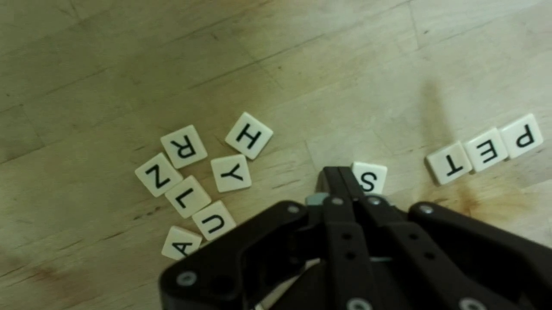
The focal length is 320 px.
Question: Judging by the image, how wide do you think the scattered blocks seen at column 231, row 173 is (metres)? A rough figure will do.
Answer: It measures about 0.02 m.

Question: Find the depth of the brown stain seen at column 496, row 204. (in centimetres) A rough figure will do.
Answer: Depth: 18 cm.

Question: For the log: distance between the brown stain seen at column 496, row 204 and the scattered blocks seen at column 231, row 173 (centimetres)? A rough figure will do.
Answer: It comes to 15 cm.

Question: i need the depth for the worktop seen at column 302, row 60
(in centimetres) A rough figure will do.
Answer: That's 16 cm.

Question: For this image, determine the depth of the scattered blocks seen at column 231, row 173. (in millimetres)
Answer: Its depth is about 168 mm.

